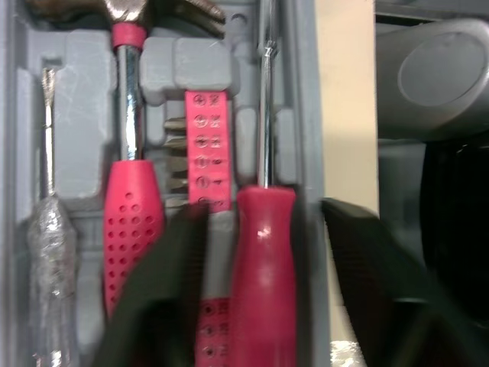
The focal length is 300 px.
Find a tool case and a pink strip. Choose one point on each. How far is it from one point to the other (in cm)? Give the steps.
Tool case: pixel (182, 60), depth ≈ 11.1 cm
Pink strip: pixel (126, 34), depth ≈ 11.0 cm
Gap across the image ≈ 2.3 cm
Depth gap = 11.1 - 11.0 = 0.1 cm
Distance = √(gap across the image² + depth gap²) = √(2.3² + 0.1²) = 2.3 cm
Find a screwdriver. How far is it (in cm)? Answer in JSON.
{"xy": [262, 309], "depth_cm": 8.4}
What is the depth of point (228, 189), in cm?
11.2
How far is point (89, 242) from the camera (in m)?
0.116
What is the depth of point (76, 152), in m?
0.107
